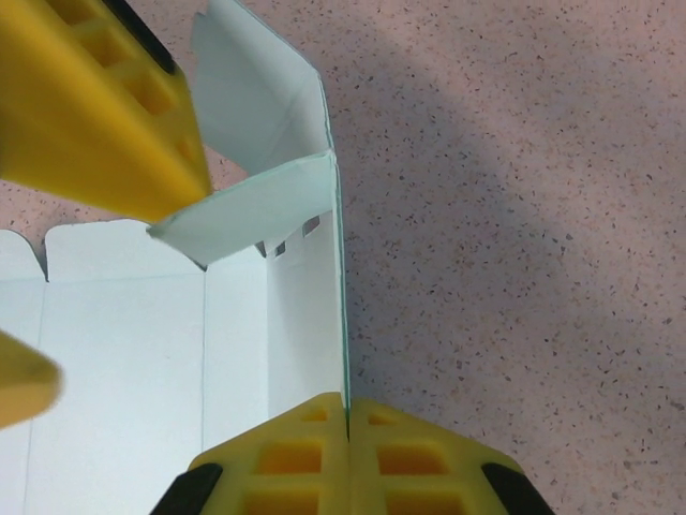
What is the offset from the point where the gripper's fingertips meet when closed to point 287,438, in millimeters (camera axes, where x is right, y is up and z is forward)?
(-11, 4, -21)

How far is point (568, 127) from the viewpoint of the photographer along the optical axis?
0.279m

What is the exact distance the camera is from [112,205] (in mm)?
108

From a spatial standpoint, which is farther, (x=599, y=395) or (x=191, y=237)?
(x=599, y=395)

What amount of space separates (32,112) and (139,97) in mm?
24

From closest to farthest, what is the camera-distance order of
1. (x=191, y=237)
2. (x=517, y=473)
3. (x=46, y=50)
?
(x=517, y=473) → (x=46, y=50) → (x=191, y=237)

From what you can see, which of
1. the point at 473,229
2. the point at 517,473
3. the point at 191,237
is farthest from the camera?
the point at 473,229

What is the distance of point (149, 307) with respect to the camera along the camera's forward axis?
0.777ft

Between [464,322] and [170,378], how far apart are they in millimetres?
170

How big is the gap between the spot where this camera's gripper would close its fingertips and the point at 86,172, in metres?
0.087

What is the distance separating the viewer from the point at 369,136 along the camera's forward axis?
28.4cm

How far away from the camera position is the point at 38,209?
27.9 centimetres

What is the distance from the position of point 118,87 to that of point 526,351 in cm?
23.4

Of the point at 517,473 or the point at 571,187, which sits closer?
the point at 517,473

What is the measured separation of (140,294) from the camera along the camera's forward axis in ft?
0.781

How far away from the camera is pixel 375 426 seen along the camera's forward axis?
7.6cm

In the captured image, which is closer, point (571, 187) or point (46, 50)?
point (46, 50)

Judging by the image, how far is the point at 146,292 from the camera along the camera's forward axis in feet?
0.781

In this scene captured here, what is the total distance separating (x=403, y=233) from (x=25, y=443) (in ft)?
0.804

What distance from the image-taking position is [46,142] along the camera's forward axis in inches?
3.94

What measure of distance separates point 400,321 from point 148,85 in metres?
0.187

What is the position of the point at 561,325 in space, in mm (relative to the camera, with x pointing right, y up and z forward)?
(127, -37, 244)

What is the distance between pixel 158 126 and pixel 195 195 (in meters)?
0.017

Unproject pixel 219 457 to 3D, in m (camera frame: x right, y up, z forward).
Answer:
(-0.020, -0.031, 0.066)

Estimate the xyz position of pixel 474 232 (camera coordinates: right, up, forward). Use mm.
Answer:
(81, 18, 262)

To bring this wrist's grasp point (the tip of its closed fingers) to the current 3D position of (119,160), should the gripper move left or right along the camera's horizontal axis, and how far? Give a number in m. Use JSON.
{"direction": "left", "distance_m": 0.054}

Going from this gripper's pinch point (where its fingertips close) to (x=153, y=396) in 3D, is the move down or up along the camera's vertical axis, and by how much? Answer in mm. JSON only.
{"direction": "down", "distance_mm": 39}
